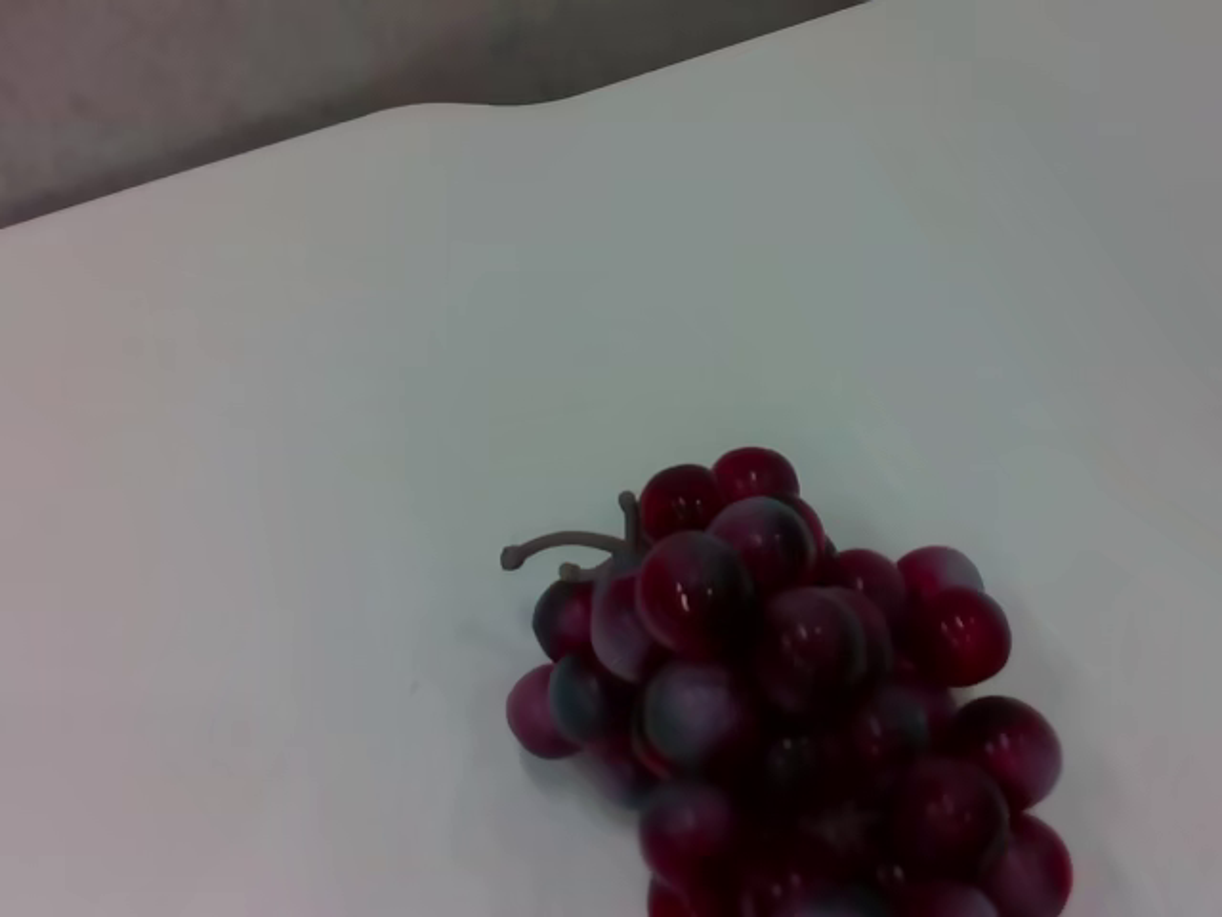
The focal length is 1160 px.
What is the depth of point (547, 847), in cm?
23.6
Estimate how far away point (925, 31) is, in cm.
35.4
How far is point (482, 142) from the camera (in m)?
0.35
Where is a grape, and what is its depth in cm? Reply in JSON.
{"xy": [527, 711], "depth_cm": 22.8}
